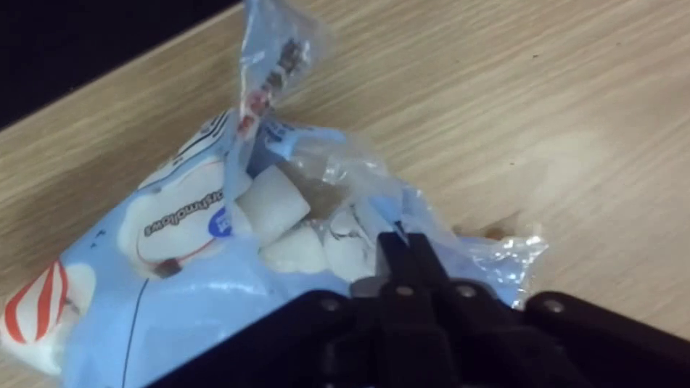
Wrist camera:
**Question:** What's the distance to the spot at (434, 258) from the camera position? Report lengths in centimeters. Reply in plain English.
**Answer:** It's 14.9 centimetres away.

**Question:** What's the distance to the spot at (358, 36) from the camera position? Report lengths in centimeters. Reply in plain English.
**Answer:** It's 25.4 centimetres away.

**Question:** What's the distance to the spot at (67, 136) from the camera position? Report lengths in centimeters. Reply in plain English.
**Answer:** It's 22.5 centimetres away.

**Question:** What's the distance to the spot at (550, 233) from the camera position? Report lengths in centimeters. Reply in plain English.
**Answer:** It's 33.9 centimetres away.

